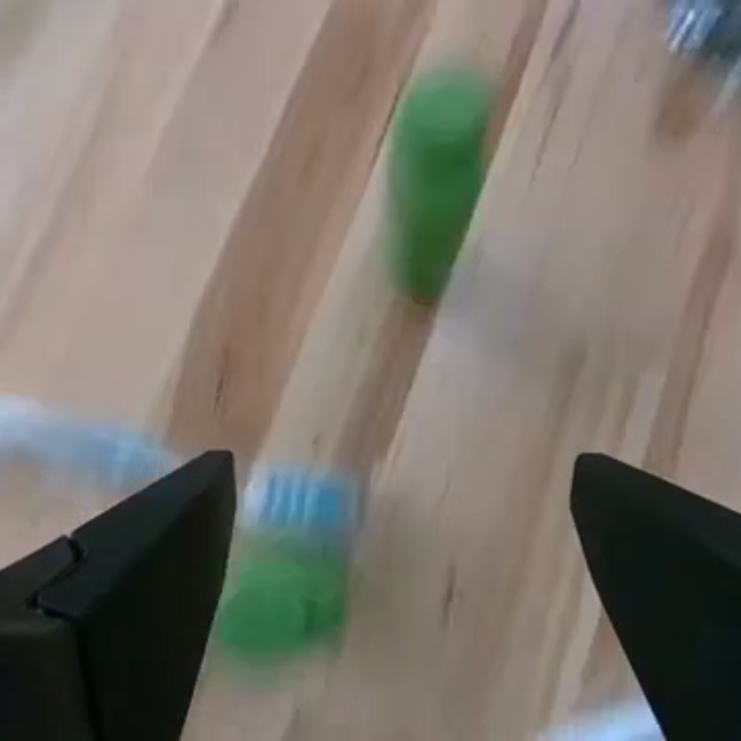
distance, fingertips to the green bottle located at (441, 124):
10.0 centimeters
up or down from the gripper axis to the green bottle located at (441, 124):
up
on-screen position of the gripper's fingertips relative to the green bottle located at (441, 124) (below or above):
below
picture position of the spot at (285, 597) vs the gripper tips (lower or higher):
lower
